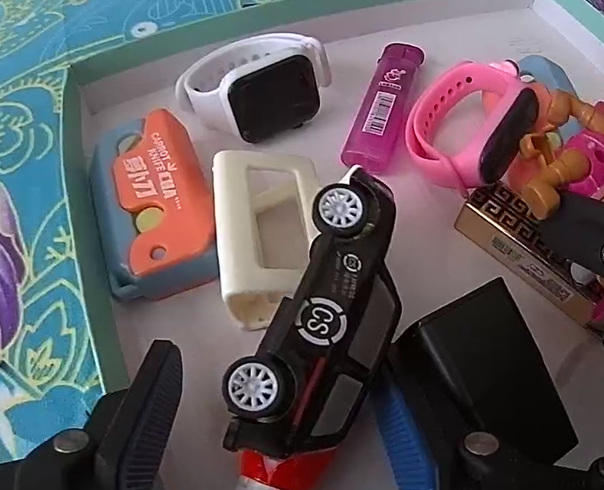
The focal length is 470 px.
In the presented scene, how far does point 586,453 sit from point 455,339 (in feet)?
0.27

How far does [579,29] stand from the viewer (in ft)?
0.77

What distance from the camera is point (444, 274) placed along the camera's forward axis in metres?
0.16

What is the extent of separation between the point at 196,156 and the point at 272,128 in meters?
0.04

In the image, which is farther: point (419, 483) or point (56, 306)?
point (56, 306)

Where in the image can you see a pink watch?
[462, 126]

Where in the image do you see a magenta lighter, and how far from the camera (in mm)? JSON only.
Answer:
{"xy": [382, 111], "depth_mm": 187}

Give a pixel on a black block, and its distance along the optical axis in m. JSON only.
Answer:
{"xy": [485, 363], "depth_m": 0.106}

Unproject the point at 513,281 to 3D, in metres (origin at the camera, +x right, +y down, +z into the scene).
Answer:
(0.078, 0.014, 0.161)

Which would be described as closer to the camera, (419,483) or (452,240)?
(419,483)

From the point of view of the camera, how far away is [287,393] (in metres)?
0.09

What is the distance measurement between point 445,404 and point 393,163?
0.12m

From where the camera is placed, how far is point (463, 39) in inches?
9.20

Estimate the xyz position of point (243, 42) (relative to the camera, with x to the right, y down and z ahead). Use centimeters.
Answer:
(-2.6, -9.2, 19.8)

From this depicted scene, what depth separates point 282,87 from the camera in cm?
17.6

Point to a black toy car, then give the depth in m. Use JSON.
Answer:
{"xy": [324, 317], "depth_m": 0.098}

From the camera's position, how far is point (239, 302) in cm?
13.0

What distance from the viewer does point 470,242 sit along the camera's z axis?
0.17 metres

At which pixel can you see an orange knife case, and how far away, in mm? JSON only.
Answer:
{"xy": [152, 202], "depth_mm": 151}

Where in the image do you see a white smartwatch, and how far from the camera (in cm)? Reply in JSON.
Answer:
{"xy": [263, 88], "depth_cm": 17.3}

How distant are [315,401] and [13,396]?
0.371ft

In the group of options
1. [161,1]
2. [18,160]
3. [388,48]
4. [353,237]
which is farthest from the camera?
[161,1]

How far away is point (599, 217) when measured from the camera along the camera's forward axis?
0.348 feet
